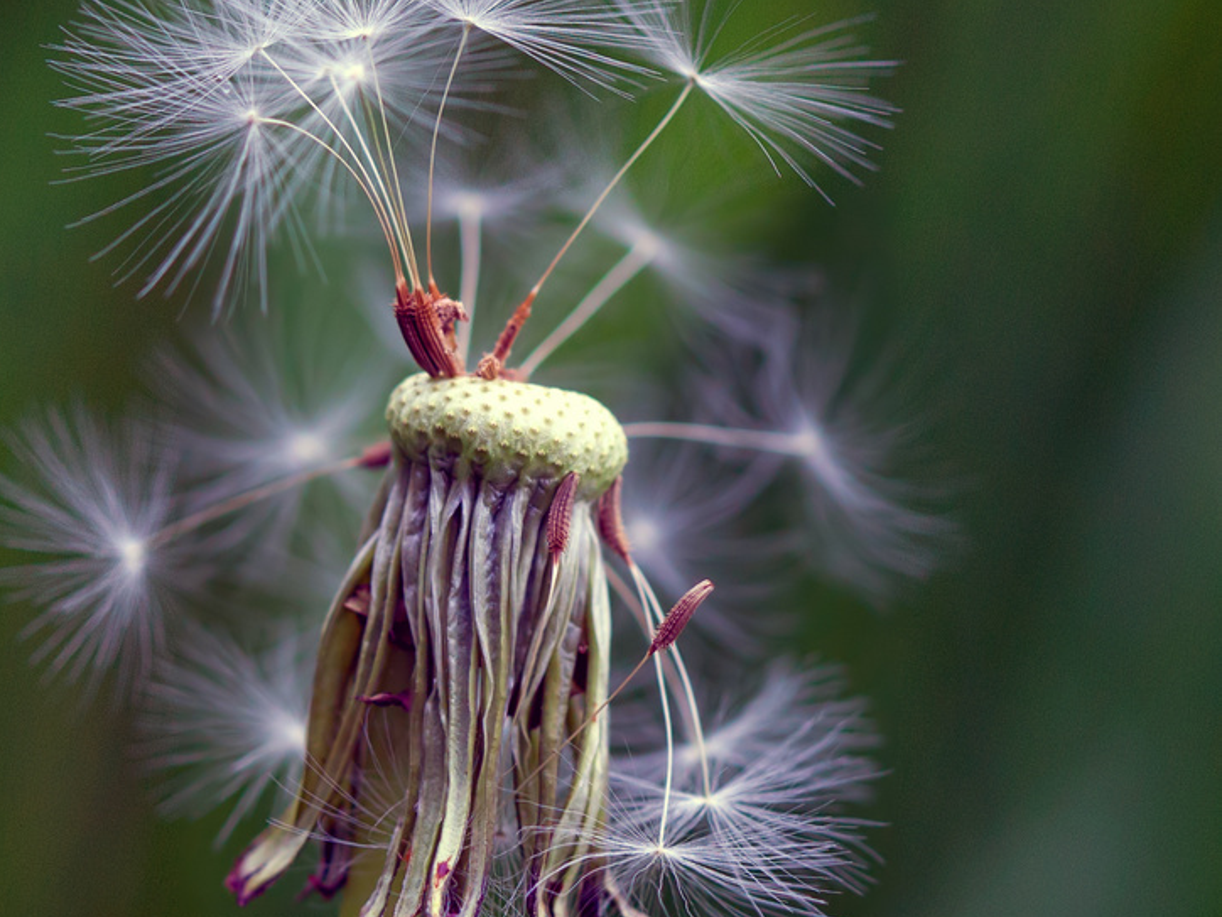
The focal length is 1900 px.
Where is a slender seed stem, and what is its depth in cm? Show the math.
Pixel: (583, 222)
Endpoints: (492, 353), (692, 80)
Span in pixels = √((692 − 492)² + (353 − 80)²) = 338 px
Real span ≈ 1.2 cm
Distance = focal length × real span / span in pixels = 1900 × 1.2 / 338 = 6.7 cm
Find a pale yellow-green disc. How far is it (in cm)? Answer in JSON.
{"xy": [510, 429], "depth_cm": 6.1}
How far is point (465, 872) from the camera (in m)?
0.060
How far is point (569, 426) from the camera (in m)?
0.062
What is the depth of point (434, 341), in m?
0.062
